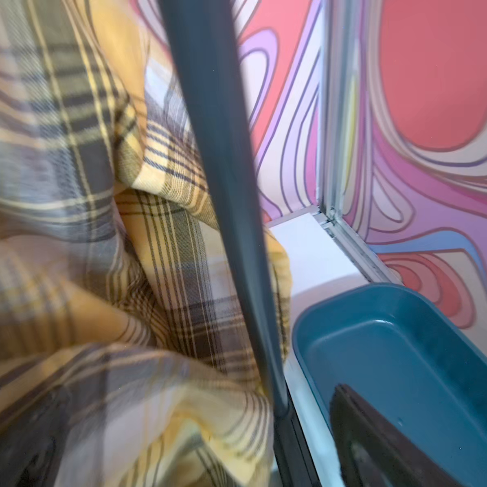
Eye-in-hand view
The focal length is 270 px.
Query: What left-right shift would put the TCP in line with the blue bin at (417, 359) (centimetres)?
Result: 26.4 cm right, roughly.
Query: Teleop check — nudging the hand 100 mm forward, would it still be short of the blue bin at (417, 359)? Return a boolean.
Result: True
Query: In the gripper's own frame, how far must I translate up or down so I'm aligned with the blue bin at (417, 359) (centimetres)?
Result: It's 18.2 cm down.
